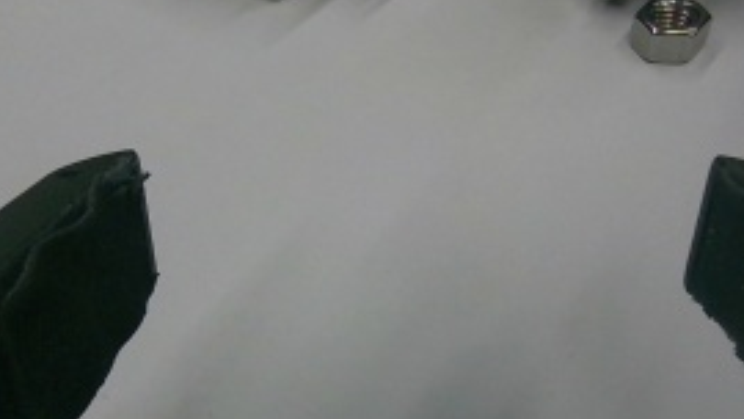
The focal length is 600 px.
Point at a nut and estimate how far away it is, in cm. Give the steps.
Position in the image: (670, 23)
Endpoints: (632, 30), (709, 30)
Span in the image = 709 - 632 = 77 px
True span: about 2.4 cm
Distance from the camera = focal length * true span / span in the image = 600 * 2.4 / 77 = 18.7 cm
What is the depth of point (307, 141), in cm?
20.0
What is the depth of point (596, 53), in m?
0.208
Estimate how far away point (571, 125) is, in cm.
18.6
